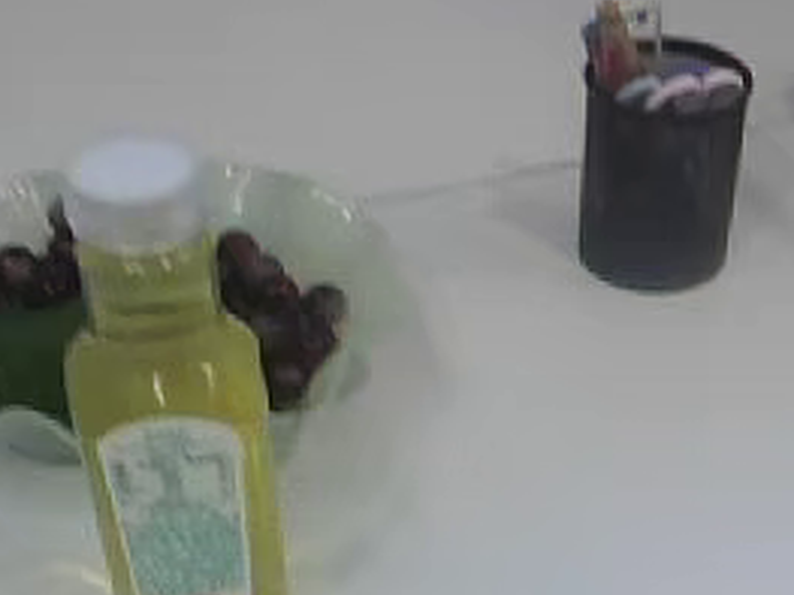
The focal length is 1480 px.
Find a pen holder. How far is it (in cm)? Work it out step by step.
Position in the image: (656, 176)
Edges: (585, 161), (735, 169)
Size in the image = √((735 - 585)² + (169 - 161)²) = 150 px
Physical size ≈ 7.4 cm
Depth = focal length · physical size / size in the image = 1480 · 7.4 / 150 = 73.0 cm
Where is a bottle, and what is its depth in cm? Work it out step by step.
Position in the image: (167, 382)
Edges: (75, 419), (265, 385)
Size in the image = √((265 - 75)² + (419 - 385)²) = 193 px
Physical size ≈ 6.0 cm
Depth = focal length · physical size / size in the image = 1480 · 6.0 / 193 = 46.0 cm
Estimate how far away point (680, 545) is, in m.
0.62
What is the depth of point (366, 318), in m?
0.68
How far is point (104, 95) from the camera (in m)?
0.87
